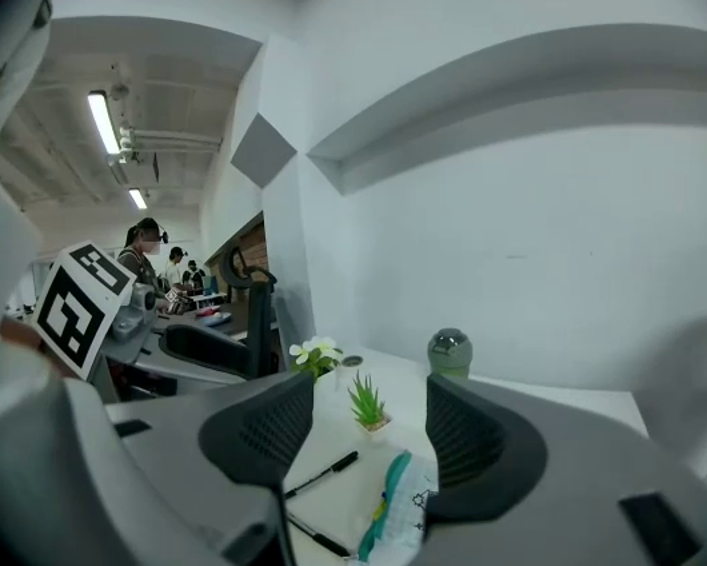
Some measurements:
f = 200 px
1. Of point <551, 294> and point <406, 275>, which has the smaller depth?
Point <551, 294>.
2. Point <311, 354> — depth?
40.6 centimetres.
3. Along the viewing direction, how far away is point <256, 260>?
186.9 centimetres.
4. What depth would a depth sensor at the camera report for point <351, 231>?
79.6 centimetres.
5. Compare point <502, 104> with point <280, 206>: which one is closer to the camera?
Point <502, 104>.
